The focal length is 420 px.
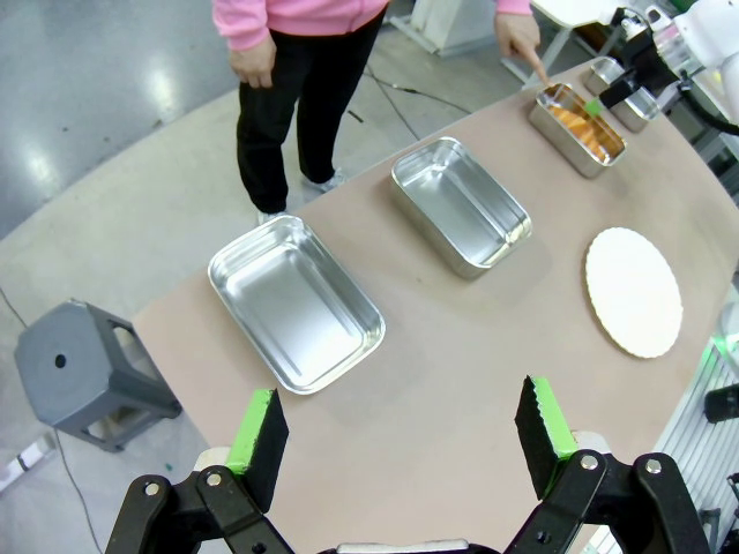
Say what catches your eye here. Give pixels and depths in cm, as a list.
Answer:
- grey stool [87,371]: 80.2 cm

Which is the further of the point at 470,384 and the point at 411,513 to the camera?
the point at 470,384

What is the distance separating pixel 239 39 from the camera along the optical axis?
60.0 centimetres

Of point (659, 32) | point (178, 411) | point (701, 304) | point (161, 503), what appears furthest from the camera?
point (178, 411)

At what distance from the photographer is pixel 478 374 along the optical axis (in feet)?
1.64

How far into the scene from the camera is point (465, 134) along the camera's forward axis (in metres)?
0.64

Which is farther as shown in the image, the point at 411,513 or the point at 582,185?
the point at 582,185

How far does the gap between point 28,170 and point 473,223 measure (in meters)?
1.95

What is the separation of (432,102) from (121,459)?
1994 millimetres

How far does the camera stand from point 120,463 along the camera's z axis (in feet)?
3.59

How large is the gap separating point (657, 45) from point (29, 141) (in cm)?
231.4

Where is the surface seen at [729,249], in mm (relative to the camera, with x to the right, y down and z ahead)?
(827, -76, 705)

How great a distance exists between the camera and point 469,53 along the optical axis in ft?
6.97

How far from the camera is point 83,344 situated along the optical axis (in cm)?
82.4

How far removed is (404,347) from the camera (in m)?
0.50

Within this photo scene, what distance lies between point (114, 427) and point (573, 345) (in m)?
1.28

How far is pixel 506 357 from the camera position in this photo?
514 millimetres

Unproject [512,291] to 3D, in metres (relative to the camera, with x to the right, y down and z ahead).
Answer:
(0.196, 0.011, 0.552)
